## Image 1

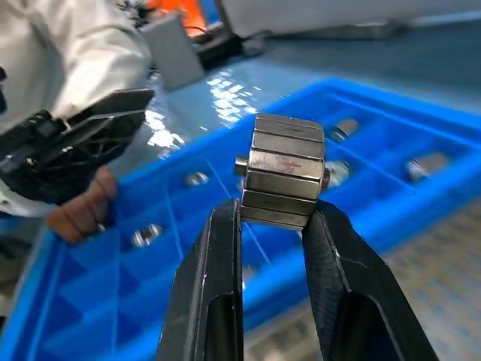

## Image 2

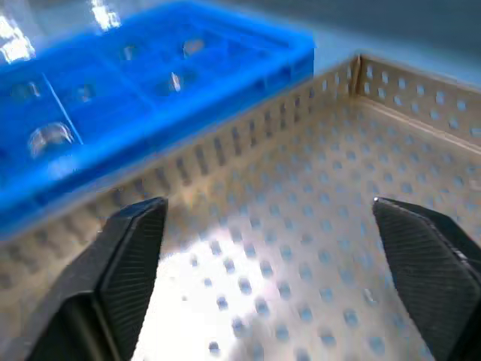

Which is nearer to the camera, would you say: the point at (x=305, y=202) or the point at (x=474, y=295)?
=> the point at (x=474, y=295)
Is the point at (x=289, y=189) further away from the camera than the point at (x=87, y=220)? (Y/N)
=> Y
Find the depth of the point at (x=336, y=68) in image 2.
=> roughly 226 mm
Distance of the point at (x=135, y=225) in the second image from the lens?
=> roughly 75 mm
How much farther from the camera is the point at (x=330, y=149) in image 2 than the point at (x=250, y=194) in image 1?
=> 131 mm
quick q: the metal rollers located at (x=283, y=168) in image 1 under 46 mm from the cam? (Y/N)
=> N
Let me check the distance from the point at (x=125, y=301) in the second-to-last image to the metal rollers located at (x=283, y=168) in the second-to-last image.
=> roughly 181 mm
